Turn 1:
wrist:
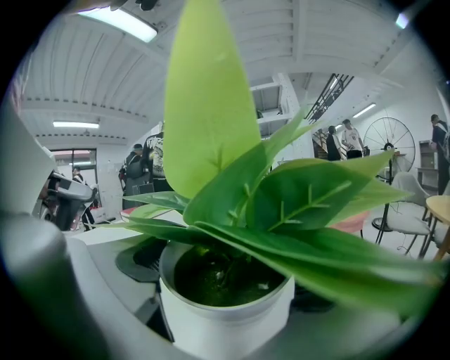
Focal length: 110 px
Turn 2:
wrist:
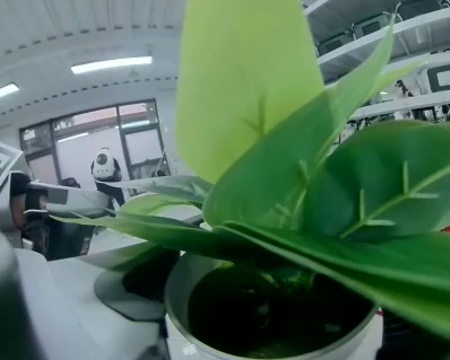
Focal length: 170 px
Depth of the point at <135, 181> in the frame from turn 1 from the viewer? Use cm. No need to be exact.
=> 82 centimeters
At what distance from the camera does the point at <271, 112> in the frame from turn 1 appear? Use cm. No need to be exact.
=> 150 centimeters
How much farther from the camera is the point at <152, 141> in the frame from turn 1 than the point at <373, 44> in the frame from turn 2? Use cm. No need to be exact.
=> 44 centimeters
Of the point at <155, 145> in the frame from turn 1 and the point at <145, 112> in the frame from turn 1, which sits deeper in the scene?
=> the point at <145, 112> in the frame from turn 1
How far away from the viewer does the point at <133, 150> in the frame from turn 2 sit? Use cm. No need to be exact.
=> 393 centimeters
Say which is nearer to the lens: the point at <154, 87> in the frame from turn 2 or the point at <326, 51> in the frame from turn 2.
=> the point at <326, 51> in the frame from turn 2
